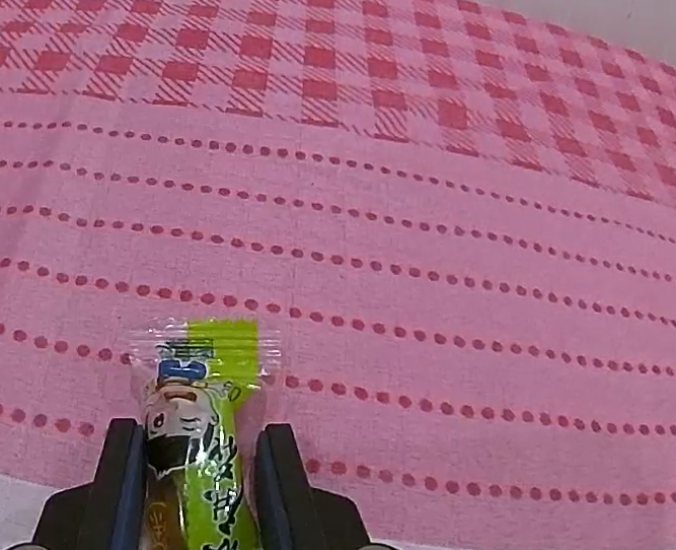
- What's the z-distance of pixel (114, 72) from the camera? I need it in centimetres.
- About 20.6 cm.
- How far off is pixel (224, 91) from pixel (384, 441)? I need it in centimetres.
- About 13.3 cm.
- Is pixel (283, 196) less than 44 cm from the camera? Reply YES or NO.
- YES.
